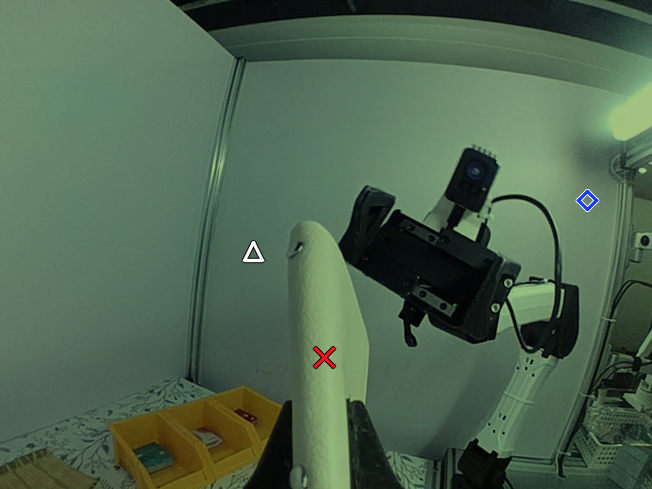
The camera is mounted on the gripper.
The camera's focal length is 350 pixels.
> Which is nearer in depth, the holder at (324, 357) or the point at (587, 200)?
The holder at (324, 357)
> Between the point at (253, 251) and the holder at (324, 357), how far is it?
83 centimetres
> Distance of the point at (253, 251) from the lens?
89 centimetres
